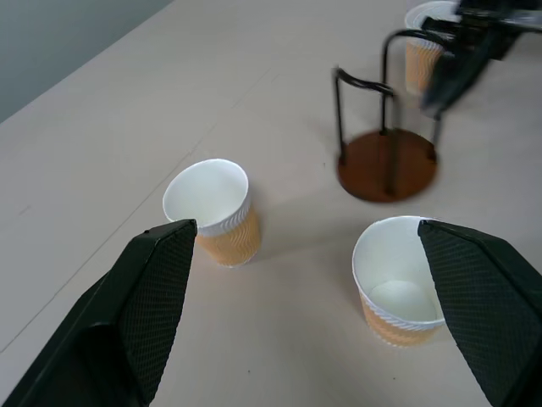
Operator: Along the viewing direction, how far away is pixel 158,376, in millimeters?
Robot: approx. 76 millimeters
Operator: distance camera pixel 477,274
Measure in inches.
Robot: approx. 2.9 inches
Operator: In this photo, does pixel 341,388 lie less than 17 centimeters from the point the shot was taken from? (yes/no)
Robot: no
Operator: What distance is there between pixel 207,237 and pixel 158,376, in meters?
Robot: approx. 0.204 meters
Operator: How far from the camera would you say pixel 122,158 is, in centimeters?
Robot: approx. 46.5 centimeters
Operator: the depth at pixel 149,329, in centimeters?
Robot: approx. 6.9 centimeters
